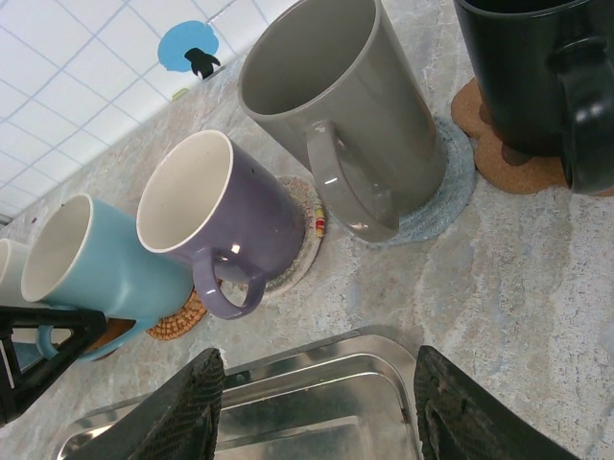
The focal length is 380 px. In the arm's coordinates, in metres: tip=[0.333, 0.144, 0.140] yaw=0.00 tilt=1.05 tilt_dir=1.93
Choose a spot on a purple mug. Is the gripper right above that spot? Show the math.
Purple mug: pixel (216, 213)
Spot straight below the gripper: (454, 399)
Offset right in the picture ~ -0.088 m
Offset up in the picture ~ 0.093 m
Picture right, in the arm's axes = (cos(yaw), sin(yaw)) = (cos(0.00), sin(0.00)) = (1.000, 0.000)
Picture up, in the arm's axes = (-sin(yaw), cos(yaw)) = (0.000, 1.000)
Move = offset right * picture right + offset up * picture up = -0.088 * (1.000, 0.000) + 0.093 * (0.000, 1.000) = (-0.088, 0.093) m
Target = tip + move = (0.333, 0.144) + (-0.088, 0.093) = (0.245, 0.237) m
Distance to move = sqrt((-0.088)**2 + 0.093**2) = 0.128 m
Lined up (within 0.02 m)? 0.128 >= 0.02, so no
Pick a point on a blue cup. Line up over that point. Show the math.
Blue cup: pixel (88, 263)
Spot straight below the gripper: (454, 399)
Offset right in the picture ~ -0.192 m
Offset up in the picture ~ 0.083 m
Picture right, in the arm's axes = (cos(yaw), sin(yaw)) = (cos(0.00), sin(0.00)) = (1.000, 0.000)
Picture up, in the arm's axes = (-sin(yaw), cos(yaw)) = (0.000, 1.000)
Move = offset right * picture right + offset up * picture up = -0.192 * (1.000, 0.000) + 0.083 * (0.000, 1.000) = (-0.192, 0.083) m
Target = tip + move = (0.333, 0.144) + (-0.192, 0.083) = (0.141, 0.227) m
Distance to move = sqrt((-0.192)**2 + 0.083**2) = 0.209 m
Already lined up (within 0.02 m)? 0.209 >= 0.02, so no
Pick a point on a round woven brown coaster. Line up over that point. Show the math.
Round woven brown coaster: pixel (174, 326)
Spot straight below the gripper: (454, 399)
Offset right in the picture ~ -0.222 m
Offset up in the picture ~ 0.067 m
Picture right, in the arm's axes = (cos(yaw), sin(yaw)) = (cos(0.00), sin(0.00)) = (1.000, 0.000)
Picture up, in the arm's axes = (-sin(yaw), cos(yaw)) = (0.000, 1.000)
Move = offset right * picture right + offset up * picture up = -0.222 * (1.000, 0.000) + 0.067 * (0.000, 1.000) = (-0.222, 0.067) m
Target = tip + move = (0.333, 0.144) + (-0.222, 0.067) = (0.111, 0.211) m
Distance to move = sqrt((-0.222)**2 + 0.067**2) = 0.232 m
Already lined up (within 0.02 m)? 0.232 >= 0.02, so no
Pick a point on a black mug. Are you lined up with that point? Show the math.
Black mug: pixel (540, 53)
Spot straight below the gripper: (454, 399)
Offset right in the picture ~ 0.077 m
Offset up in the picture ~ 0.118 m
Picture right, in the arm's axes = (cos(yaw), sin(yaw)) = (cos(0.00), sin(0.00)) = (1.000, 0.000)
Picture up, in the arm's axes = (-sin(yaw), cos(yaw)) = (0.000, 1.000)
Move = offset right * picture right + offset up * picture up = 0.077 * (1.000, 0.000) + 0.118 * (0.000, 1.000) = (0.077, 0.118) m
Target = tip + move = (0.333, 0.144) + (0.077, 0.118) = (0.410, 0.262) m
Distance to move = sqrt(0.077**2 + 0.118**2) = 0.141 m
Lined up (within 0.02 m)? 0.141 >= 0.02, so no
